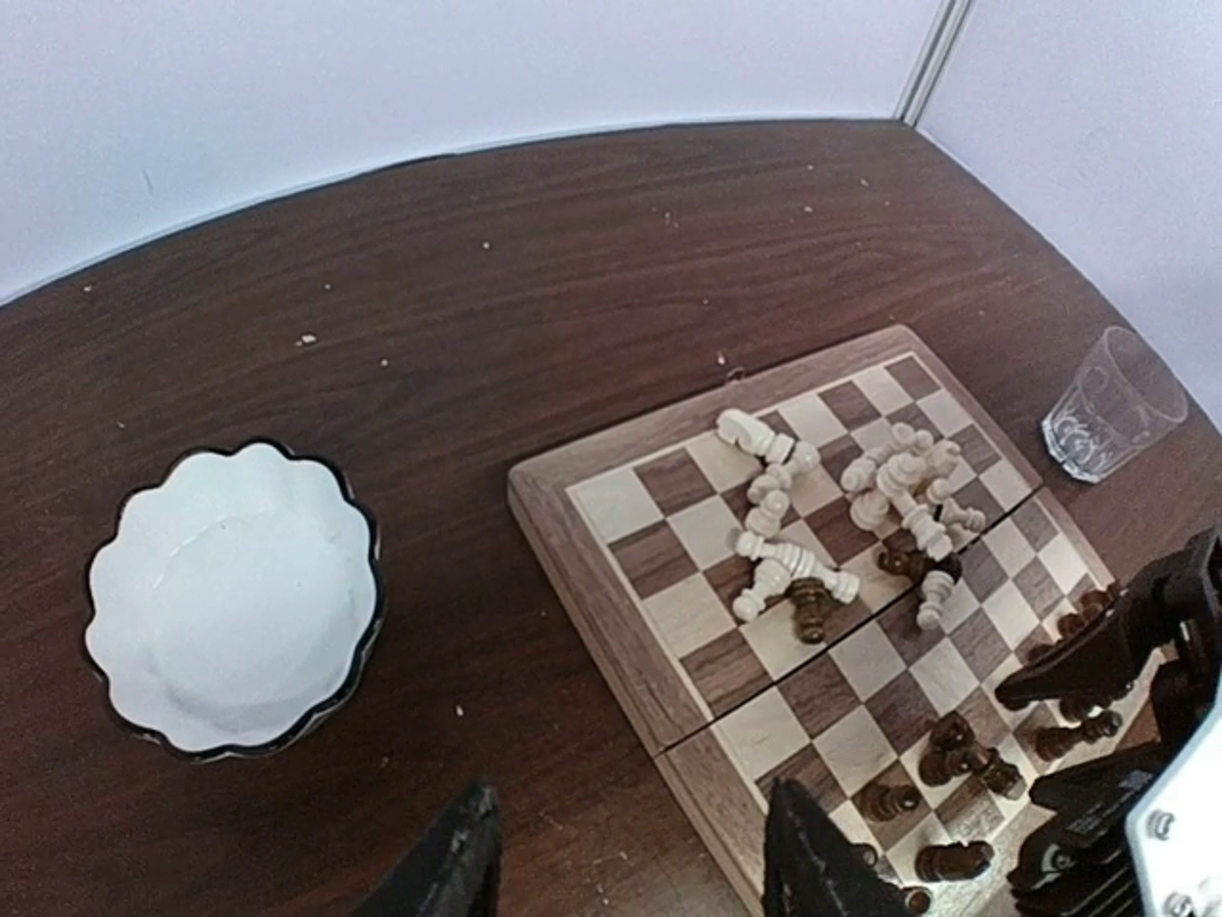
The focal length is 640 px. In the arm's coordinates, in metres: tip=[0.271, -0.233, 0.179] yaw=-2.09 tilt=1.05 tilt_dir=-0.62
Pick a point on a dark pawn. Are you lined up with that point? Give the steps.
Dark pawn: at (957, 860)
Spot straight below the gripper: (566, 849)
Offset right in the picture ≈ 0.145 m
Offset up in the picture ≈ -0.016 m
Picture right, in the arm's axes = (cos(yaw), sin(yaw)) = (cos(-2.09), sin(-2.09)) = (-0.496, -0.868)
Picture up, in the arm's axes = (-sin(yaw), cos(yaw)) = (0.868, -0.496)
Move = offset right · picture right + offset up · picture up = 0.145 · (-0.496, -0.868) + (-0.016) · (0.868, -0.496) = (-0.086, -0.118) m
Goal = tip + move = (0.271, -0.233) + (-0.086, -0.118) = (0.185, -0.351) m
Distance to move = √((-0.086)² + (-0.118)²) = 0.146 m
Lined up (within 0.02 m)? 0.146 ≥ 0.02, so no
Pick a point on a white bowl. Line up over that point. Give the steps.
White bowl: at (235, 583)
Spot straight below the gripper: (566, 849)
Offset right in the picture ≈ -0.157 m
Offset up in the picture ≈ 0.096 m
Picture right, in the arm's axes = (cos(yaw), sin(yaw)) = (cos(-2.09), sin(-2.09)) = (-0.496, -0.868)
Picture up, in the arm's axes = (-sin(yaw), cos(yaw)) = (0.868, -0.496)
Move = offset right · picture right + offset up · picture up = -0.157 · (-0.496, -0.868) + 0.096 · (0.868, -0.496) = (0.161, 0.089) m
Goal = tip + move = (0.271, -0.233) + (0.161, 0.089) = (0.432, -0.144) m
Distance to move = √(0.161² + 0.089²) = 0.184 m
Already lined up (within 0.02 m)? 0.184 ≥ 0.02, so no
